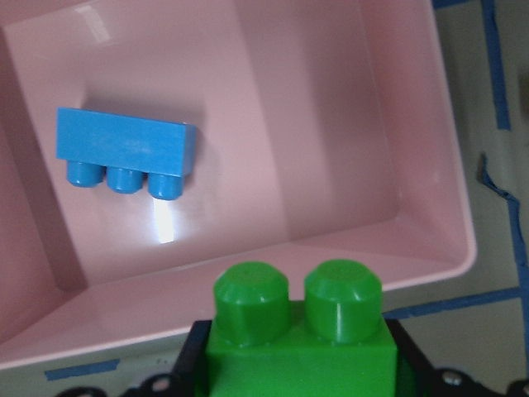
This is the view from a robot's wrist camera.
Would the blue block near 135,146 have to shift left in the image to move horizontally toward the green block near 326,345? no
If the blue block near 135,146 is tapped gently on its right side as the camera sees it, so it shifts a bit, are the green block near 326,345 and the blue block near 135,146 further apart or closer together afterwards? further apart
If this picture were rotated 90 degrees counterclockwise, which of the blue block near 135,146 or the green block near 326,345 would be further left? the blue block
If the true camera distance of the green block near 326,345 were mistakenly recorded as the distance of the blue block near 135,146, would the recorded value for the blue block near 135,146 be too high or too low? too low
If the camera's view of one object were obstructed by the other after lining them up, which would be doing the obstructing, the green block near 326,345 or the blue block near 135,146? the green block
